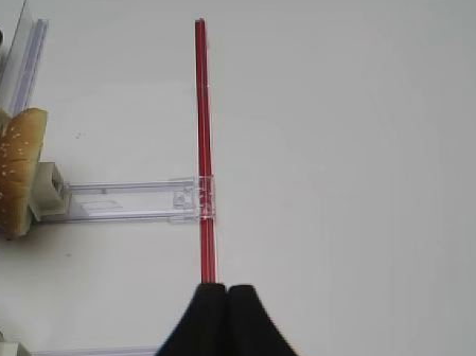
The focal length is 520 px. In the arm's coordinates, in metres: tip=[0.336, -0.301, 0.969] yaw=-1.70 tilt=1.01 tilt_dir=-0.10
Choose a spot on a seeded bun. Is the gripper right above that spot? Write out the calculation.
Seeded bun: pixel (18, 145)
Going straight down, the gripper lands: below the image
Offset right in the image ≈ -0.137 m
Offset up in the image ≈ 0.171 m
Image right, in the arm's axes = (cos(yaw), sin(yaw)) = (cos(-1.70), sin(-1.70)) = (-0.129, -0.992)
Image up, in the arm's axes = (-sin(yaw), cos(yaw)) = (0.992, -0.129)
Move = offset right × image right + offset up × image up = -0.137 × (-0.129, -0.992) + 0.171 × (0.992, -0.129) = (0.187, 0.114) m
New position = tip + move = (0.336, -0.301) + (0.187, 0.114) = (0.523, -0.187) m
Distance to move = √(0.187² + 0.114²) = 0.219 m
Lined up (within 0.02 m)? 0.219 ≥ 0.02, so no
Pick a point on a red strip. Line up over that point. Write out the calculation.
Red strip: pixel (209, 225)
Going straight down, the gripper lands: below the image
Offset right in the image ≈ -0.020 m
Offset up in the image ≈ 0.164 m
Image right, in the arm's axes = (cos(yaw), sin(yaw)) = (cos(-1.70), sin(-1.70)) = (-0.129, -0.992)
Image up, in the arm's axes = (-sin(yaw), cos(yaw)) = (0.992, -0.129)
Move = offset right × image right + offset up × image up = -0.020 × (-0.129, -0.992) + 0.164 × (0.992, -0.129) = (0.165, -0.001) m
New position = tip + move = (0.336, -0.301) + (0.165, -0.001) = (0.501, -0.302) m
Distance to move = √(0.165² + (-0.001)²) = 0.165 m
Already lined up (within 0.02 m)? 0.165 ≥ 0.02, so no
